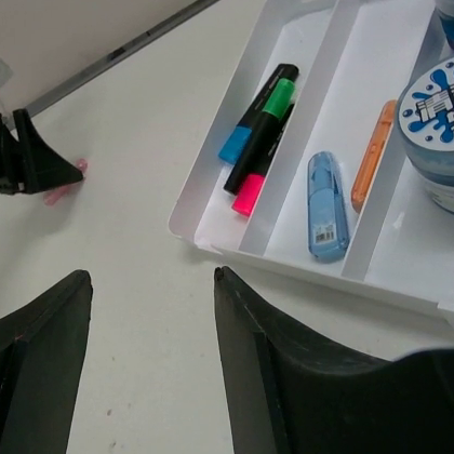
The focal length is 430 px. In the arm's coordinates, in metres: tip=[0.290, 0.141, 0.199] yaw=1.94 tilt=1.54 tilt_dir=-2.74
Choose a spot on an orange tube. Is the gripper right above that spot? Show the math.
Orange tube: pixel (373, 154)
Going straight down, the gripper lands at: (352, 386)
Gap right in the picture ≈ 0.063 m
Gap up in the picture ≈ 0.132 m
Picture right, in the arm's axes = (cos(yaw), sin(yaw)) = (cos(1.94), sin(1.94)) = (-0.361, 0.933)
Picture up, in the arm's axes = (-sin(yaw), cos(yaw)) = (-0.933, -0.361)
Move = gap right × picture right + gap up × picture up = 0.063 × (-0.361, 0.933) + 0.132 × (-0.933, -0.361) = (-0.146, 0.011) m
Target = tip + move = (0.290, 0.141) + (-0.146, 0.011) = (0.144, 0.152) m
Length of the move = √((-0.146)² + 0.011²) = 0.146 m
Lined up (within 0.02 m)? 0.146 ≥ 0.02, so no
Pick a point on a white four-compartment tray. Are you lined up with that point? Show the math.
White four-compartment tray: pixel (358, 42)
Going straight down, the gripper lands at: (352, 386)
Gap right in the picture ≈ 0.085 m
Gap up in the picture ≈ 0.262 m
Picture right, in the arm's axes = (cos(yaw), sin(yaw)) = (cos(1.94), sin(1.94)) = (-0.361, 0.933)
Picture up, in the arm's axes = (-sin(yaw), cos(yaw)) = (-0.933, -0.361)
Move = gap right × picture right + gap up × picture up = 0.085 × (-0.361, 0.933) + 0.262 × (-0.933, -0.361) = (-0.275, -0.015) m
Target = tip + move = (0.290, 0.141) + (-0.275, -0.015) = (0.015, 0.126) m
Length of the move = √((-0.275)² + (-0.015)²) = 0.275 m
Lined up (within 0.02 m)? 0.275 ≥ 0.02, so no
